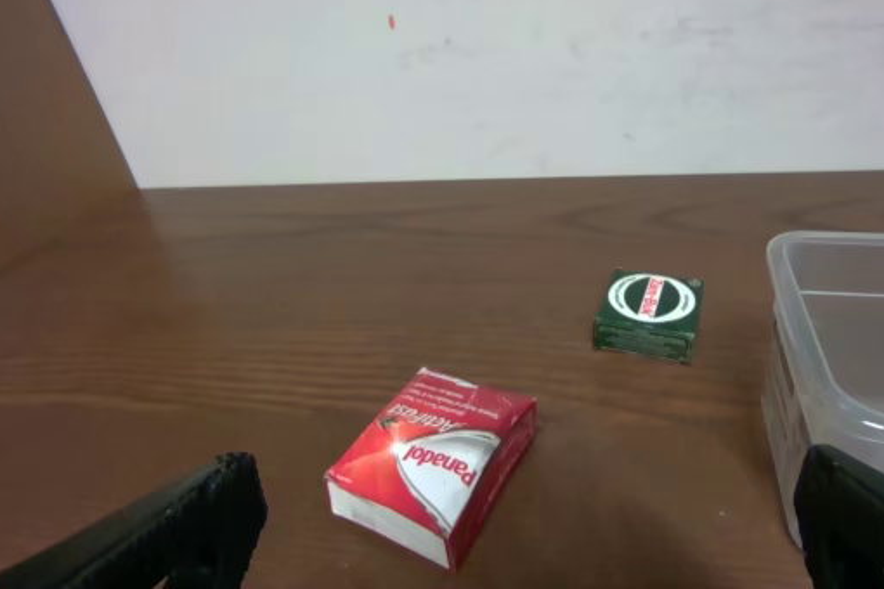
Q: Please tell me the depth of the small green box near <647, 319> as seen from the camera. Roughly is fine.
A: 35 cm
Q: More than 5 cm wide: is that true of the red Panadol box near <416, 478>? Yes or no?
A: Yes
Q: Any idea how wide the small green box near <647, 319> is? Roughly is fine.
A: 6 cm
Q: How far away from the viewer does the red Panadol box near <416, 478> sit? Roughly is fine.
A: 25 cm
